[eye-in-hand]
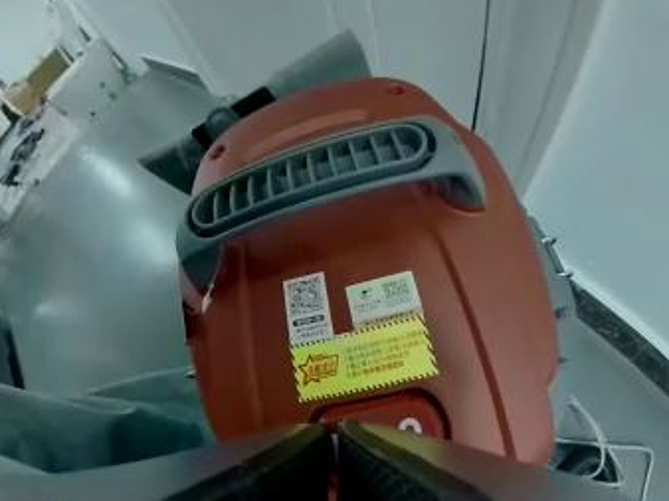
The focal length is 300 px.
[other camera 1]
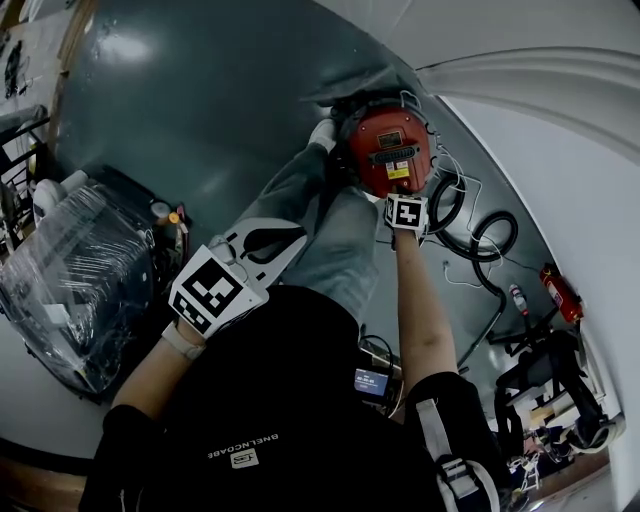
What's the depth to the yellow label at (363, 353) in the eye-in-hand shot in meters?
Around 0.124 meters.
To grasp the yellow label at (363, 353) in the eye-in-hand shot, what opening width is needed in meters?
Around 0.024 meters.
